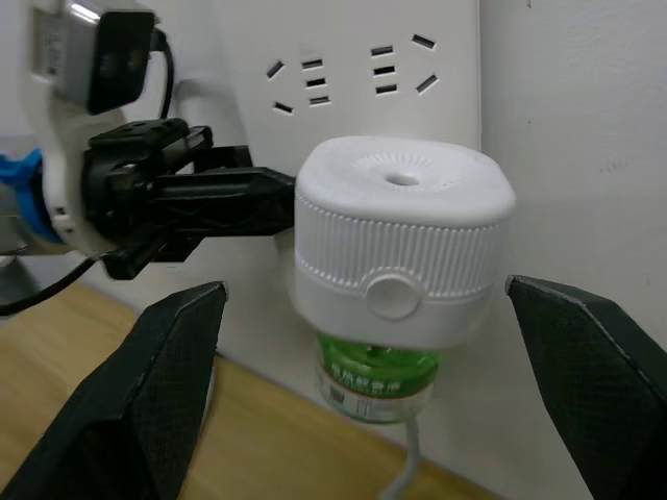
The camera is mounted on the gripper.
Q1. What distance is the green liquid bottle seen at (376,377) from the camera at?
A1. 14.5 centimeters

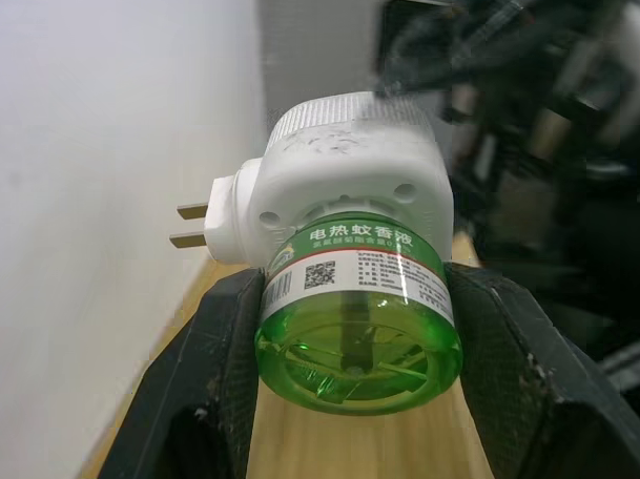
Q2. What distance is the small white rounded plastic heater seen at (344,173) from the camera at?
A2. 8.9 centimeters

